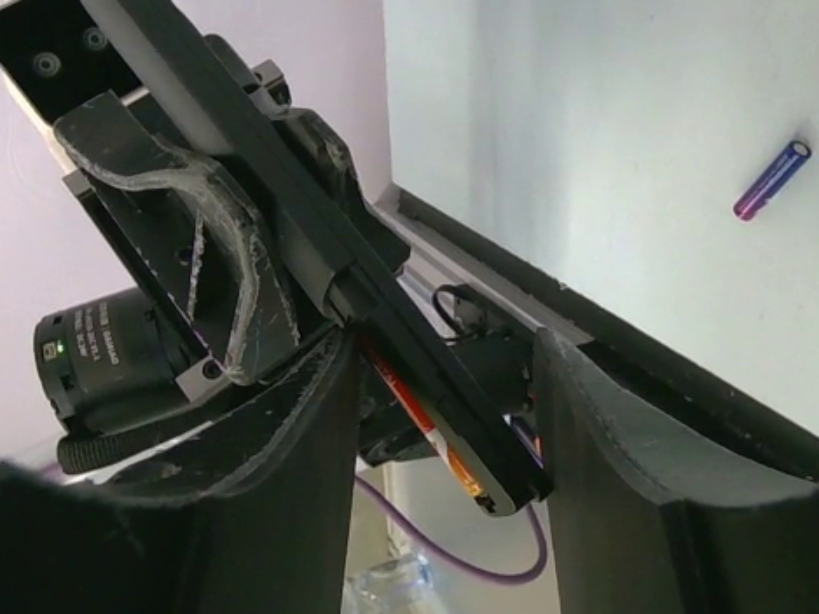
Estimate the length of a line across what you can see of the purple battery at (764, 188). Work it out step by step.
Physical size ≈ 4.4 cm
Endpoints: (738, 218), (806, 142)
Size in pixels = √((806 − 738)² + (218 − 142)²) = 102 px
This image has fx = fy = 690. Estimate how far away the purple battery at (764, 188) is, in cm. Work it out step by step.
Distance = focal length × physical size / size in pixels = 690 × 4.4 / 102 = 29.8 cm
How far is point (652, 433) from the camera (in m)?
0.09
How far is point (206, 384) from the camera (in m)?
0.20
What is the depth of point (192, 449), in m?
0.08
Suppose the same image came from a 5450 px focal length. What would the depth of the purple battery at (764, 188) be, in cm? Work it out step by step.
Distance = focal length × physical size / size in pixels = 5450 × 4.4 / 102 = 235.1 cm
